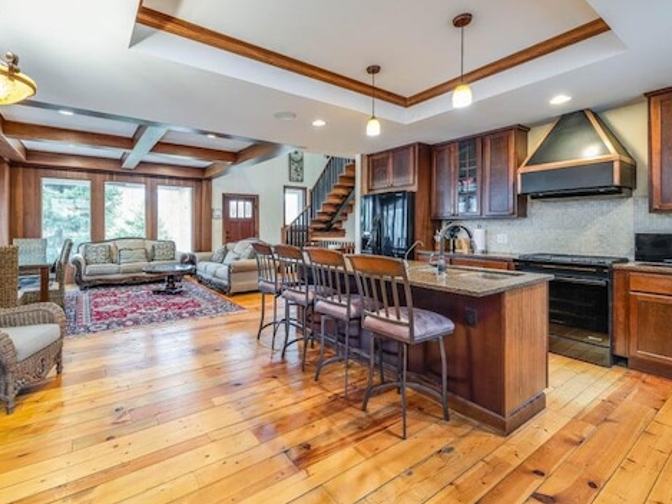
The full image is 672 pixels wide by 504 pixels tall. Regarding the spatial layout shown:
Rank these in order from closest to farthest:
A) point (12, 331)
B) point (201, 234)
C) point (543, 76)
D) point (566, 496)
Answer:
1. point (566, 496)
2. point (12, 331)
3. point (543, 76)
4. point (201, 234)

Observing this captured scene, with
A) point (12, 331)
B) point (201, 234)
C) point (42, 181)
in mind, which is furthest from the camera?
point (201, 234)

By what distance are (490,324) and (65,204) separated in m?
8.42

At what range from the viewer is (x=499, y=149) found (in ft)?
14.6

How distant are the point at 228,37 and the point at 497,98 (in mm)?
2375

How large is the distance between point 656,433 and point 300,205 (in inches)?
360

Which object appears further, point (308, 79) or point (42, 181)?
point (42, 181)

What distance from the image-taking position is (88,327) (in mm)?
3959

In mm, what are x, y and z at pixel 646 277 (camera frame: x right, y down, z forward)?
(2449, 192, 3191)

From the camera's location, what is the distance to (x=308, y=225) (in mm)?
8679

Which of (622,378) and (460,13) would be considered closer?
(460,13)

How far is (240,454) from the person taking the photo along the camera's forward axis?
1903mm

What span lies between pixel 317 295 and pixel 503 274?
53.8 inches

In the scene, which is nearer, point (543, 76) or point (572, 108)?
point (543, 76)

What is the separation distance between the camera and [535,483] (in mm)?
1834

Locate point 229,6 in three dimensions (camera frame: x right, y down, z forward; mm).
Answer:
(-681, -1555, 2227)

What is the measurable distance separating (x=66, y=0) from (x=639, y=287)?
445 cm

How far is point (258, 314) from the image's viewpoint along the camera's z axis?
484 cm

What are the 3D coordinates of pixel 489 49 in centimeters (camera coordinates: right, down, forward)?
(117, -158, 295)

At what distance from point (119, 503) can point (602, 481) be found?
220 cm

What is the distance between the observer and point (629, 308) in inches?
130

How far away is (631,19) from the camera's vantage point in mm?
2254

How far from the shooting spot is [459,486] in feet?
5.84
